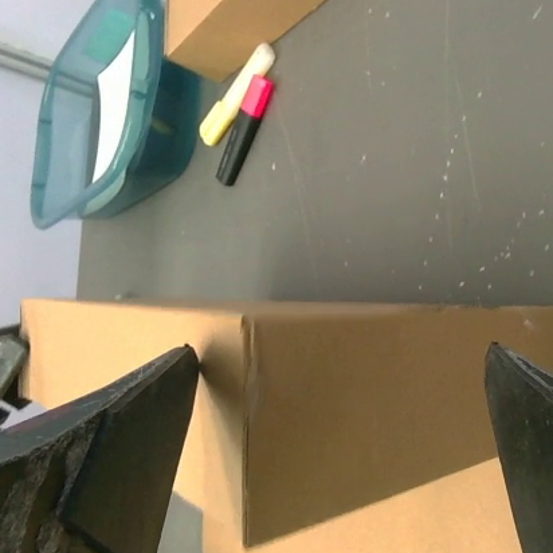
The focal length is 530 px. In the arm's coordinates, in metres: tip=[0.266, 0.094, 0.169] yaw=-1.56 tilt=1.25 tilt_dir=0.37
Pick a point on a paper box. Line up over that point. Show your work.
Paper box: at (227, 4)
Spot straight below the gripper: (341, 356)
Offset right in the image ≈ -0.238 m
Offset up in the image ≈ 0.317 m
Image right, in the arm's axes = (cos(yaw), sin(yaw)) = (cos(-1.56), sin(-1.56)) = (0.011, -1.000)
Image up, in the arm's axes = (-sin(yaw), cos(yaw)) = (1.000, 0.011)
Move = offset right × image right + offset up × image up = -0.238 × (0.011, -1.000) + 0.317 × (1.000, 0.011) = (0.314, 0.241) m
Target = tip + move = (0.266, 0.094) + (0.314, 0.241) = (0.580, 0.335) m
Length of the move = √(0.314² + 0.241²) = 0.396 m
Lined up to begin with (within 0.02 m)? 0.396 ≥ 0.02, so no
